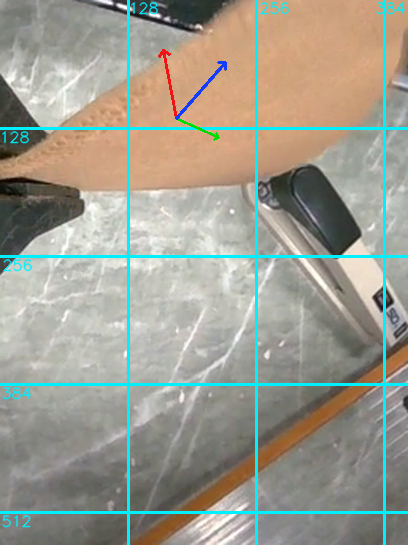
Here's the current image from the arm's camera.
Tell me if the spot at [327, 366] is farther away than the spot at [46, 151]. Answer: Yes.
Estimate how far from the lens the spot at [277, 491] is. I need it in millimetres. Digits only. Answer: 452
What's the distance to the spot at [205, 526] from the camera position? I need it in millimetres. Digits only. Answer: 437
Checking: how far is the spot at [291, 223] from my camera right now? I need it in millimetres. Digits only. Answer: 432
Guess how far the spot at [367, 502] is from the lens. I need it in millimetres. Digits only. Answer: 475
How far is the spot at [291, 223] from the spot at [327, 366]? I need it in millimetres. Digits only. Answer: 109
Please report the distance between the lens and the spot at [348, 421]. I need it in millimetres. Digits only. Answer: 468
